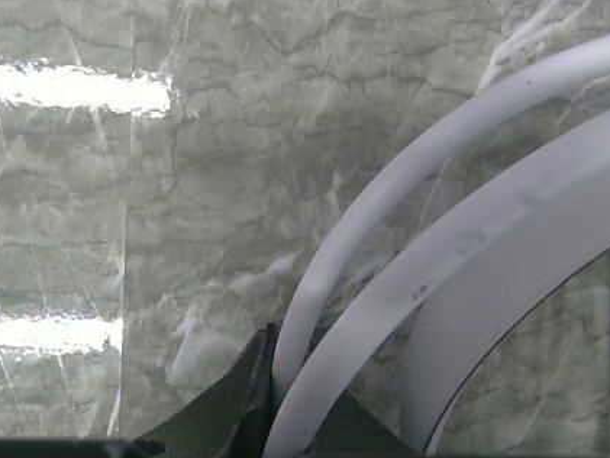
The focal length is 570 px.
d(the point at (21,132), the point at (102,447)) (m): 0.121
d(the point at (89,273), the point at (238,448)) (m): 0.084
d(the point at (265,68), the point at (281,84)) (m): 0.005
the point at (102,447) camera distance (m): 0.034
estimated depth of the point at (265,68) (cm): 14.3
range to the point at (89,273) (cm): 14.3
